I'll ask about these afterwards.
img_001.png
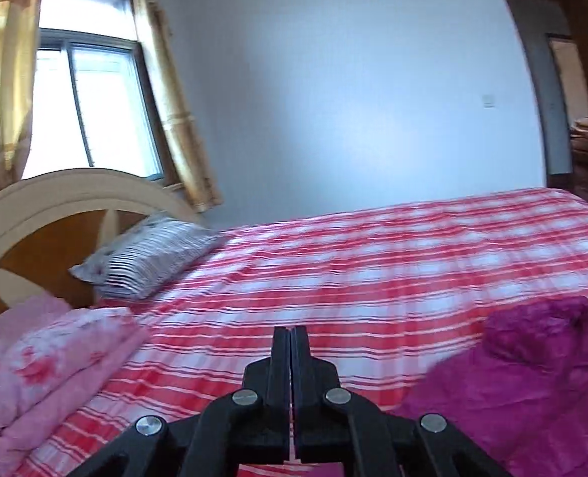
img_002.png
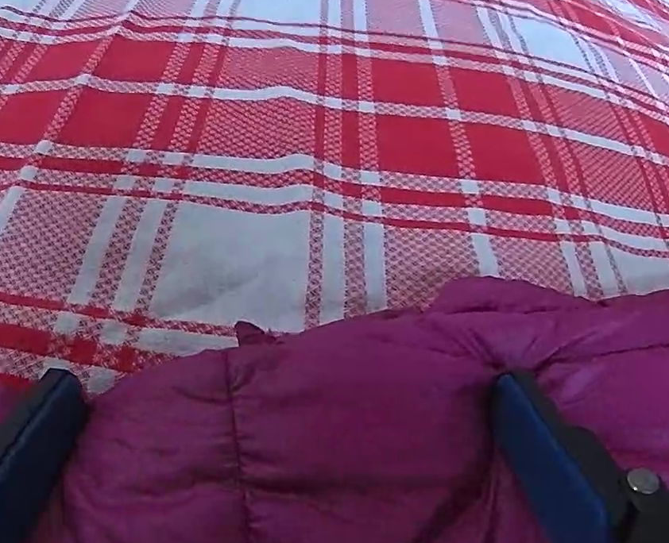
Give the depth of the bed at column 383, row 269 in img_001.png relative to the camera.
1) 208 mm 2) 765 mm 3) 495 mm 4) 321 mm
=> 2
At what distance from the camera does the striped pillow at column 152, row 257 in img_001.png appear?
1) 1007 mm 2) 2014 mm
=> 1
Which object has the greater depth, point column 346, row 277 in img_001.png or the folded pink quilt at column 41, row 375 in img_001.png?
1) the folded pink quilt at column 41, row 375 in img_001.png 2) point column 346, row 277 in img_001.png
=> 2
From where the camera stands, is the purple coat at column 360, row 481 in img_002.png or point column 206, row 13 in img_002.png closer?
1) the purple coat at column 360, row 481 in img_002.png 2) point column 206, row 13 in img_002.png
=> 1
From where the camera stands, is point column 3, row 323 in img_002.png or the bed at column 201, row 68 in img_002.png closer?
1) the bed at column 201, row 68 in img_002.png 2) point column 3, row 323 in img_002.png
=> 2
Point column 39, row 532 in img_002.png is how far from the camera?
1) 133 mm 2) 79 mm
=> 2
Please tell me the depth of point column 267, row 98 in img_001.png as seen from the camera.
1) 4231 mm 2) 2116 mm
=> 2
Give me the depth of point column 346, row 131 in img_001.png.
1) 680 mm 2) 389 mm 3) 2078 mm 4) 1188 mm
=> 3
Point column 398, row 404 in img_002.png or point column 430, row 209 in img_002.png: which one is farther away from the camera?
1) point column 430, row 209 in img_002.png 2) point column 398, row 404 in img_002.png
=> 1
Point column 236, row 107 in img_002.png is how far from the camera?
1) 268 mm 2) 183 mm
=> 2
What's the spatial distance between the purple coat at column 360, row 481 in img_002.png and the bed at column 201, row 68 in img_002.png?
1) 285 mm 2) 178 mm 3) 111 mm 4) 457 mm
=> 2
